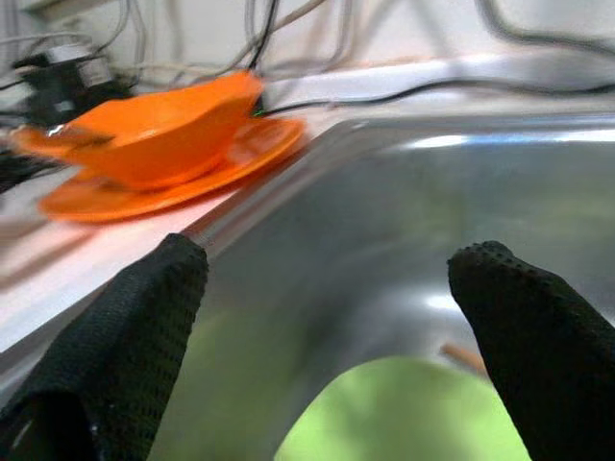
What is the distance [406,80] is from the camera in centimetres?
39.1

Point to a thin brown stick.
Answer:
(468, 357)

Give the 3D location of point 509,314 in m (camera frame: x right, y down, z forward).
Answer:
(0.041, 0.018, 0.078)

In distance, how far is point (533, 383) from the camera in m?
0.072

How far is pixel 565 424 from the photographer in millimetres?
65

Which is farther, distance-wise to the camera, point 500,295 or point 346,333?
point 346,333

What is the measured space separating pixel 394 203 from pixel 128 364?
0.889 feet

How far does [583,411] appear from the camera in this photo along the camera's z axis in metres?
0.061

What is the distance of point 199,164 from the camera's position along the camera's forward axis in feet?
0.973

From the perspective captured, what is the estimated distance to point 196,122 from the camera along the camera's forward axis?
9.79 inches

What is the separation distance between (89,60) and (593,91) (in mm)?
623

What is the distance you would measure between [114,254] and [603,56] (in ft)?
1.258

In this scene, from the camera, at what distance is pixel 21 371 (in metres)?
0.153

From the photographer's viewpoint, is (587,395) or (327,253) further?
(327,253)

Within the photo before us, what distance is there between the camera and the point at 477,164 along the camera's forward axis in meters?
0.286

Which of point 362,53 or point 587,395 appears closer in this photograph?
point 587,395

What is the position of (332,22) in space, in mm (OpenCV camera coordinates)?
(28, -217, 408)

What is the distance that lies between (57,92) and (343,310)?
52.7cm
